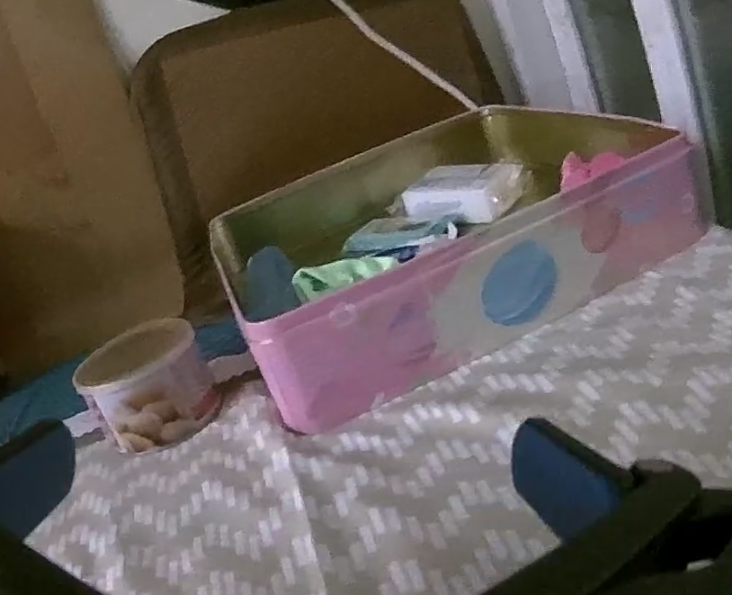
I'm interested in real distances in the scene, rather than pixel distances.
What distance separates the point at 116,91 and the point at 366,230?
0.941 ft

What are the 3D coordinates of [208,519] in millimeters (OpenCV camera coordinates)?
(-76, 110, 311)

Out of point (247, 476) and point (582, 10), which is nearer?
point (247, 476)

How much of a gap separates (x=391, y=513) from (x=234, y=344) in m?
0.27

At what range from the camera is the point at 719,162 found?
0.50 m

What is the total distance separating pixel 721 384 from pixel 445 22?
20.04 inches

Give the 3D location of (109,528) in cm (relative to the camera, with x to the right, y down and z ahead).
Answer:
(-13.3, 12.4, 32.1)

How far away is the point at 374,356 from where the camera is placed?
1.147 ft

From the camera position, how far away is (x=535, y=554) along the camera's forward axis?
0.23m

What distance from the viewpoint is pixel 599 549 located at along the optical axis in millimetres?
72

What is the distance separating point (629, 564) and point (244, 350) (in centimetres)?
43.5

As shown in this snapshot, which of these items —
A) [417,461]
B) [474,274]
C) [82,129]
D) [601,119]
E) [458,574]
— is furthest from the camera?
[82,129]

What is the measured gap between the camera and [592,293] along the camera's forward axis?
379mm

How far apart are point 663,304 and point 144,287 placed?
1.690 feet

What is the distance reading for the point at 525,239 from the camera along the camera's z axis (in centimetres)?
35.5

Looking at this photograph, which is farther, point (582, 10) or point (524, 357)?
point (582, 10)

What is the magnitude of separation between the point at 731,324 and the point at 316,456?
0.22 metres

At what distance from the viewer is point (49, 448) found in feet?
0.37

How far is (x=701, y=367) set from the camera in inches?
11.39

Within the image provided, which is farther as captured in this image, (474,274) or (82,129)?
(82,129)

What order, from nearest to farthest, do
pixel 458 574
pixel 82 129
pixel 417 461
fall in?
1. pixel 458 574
2. pixel 417 461
3. pixel 82 129

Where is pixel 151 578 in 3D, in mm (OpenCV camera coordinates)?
(-97, 132, 281)

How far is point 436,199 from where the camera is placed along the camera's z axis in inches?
22.30
